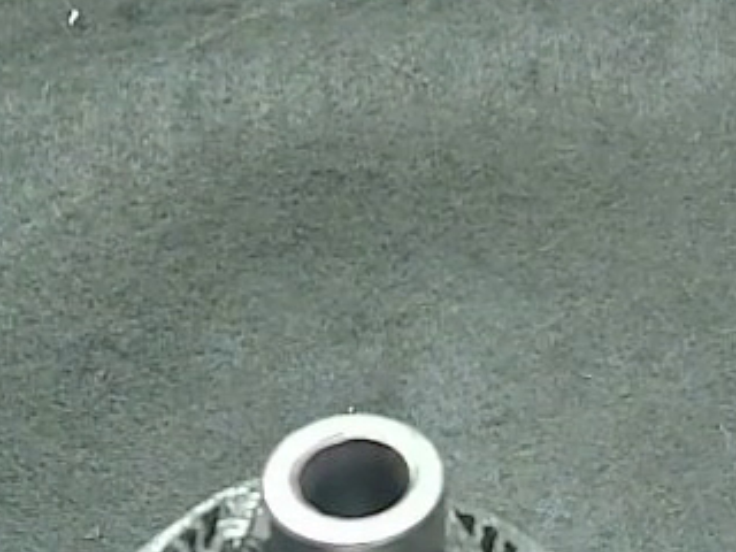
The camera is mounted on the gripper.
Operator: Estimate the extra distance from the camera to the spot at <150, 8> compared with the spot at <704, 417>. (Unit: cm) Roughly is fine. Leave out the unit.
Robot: 5
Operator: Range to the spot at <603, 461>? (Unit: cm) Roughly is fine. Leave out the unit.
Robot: 24
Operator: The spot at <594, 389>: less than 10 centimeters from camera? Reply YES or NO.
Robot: NO.
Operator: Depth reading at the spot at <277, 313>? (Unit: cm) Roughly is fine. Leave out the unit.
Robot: 26
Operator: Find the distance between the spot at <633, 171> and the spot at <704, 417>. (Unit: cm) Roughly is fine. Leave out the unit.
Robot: 6
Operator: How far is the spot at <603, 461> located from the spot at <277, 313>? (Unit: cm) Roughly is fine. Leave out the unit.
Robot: 9
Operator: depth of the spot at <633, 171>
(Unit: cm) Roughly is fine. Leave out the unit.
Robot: 26
